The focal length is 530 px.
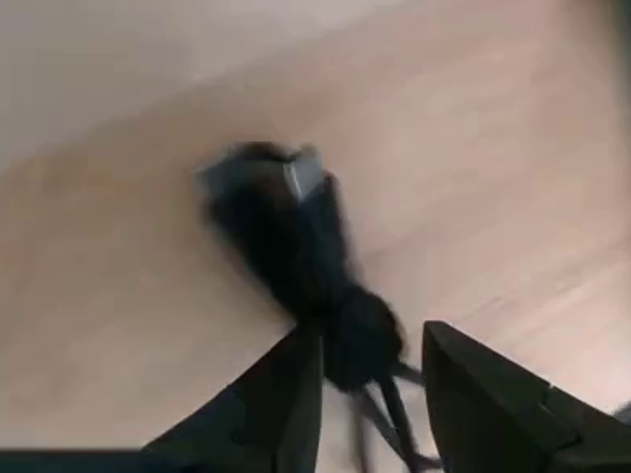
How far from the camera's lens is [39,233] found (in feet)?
0.328

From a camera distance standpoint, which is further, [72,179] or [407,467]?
[407,467]

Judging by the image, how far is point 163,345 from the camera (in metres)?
0.118

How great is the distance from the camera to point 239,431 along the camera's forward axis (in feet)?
0.202

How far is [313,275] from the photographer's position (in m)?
0.112

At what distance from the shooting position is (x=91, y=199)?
0.332 feet

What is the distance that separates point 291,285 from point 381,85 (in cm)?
4.7

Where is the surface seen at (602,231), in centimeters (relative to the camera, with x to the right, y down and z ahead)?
(8.4, -0.1, 15.2)

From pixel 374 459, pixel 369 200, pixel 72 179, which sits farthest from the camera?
pixel 374 459

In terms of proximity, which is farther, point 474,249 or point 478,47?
point 474,249

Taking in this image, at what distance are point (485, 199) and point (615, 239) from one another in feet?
0.170

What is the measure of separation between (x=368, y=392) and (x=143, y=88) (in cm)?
8.9

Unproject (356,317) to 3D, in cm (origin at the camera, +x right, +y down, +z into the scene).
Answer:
(0.9, 1.8, 11.7)

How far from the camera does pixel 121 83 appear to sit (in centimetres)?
9.6

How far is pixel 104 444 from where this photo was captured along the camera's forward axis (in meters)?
0.122

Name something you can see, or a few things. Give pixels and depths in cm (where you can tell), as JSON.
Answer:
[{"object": "plug", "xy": [265, 179], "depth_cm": 10.5}, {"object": "black USB cable", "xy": [308, 252]}]

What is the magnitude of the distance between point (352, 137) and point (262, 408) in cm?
6.6

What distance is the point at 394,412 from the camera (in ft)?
0.446
